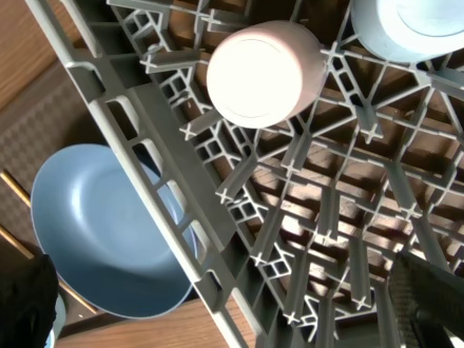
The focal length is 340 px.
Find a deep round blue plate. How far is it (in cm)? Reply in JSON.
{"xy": [102, 242], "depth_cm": 42.0}
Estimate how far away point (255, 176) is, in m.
0.328
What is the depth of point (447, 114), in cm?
25.2
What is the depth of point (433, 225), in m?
0.283
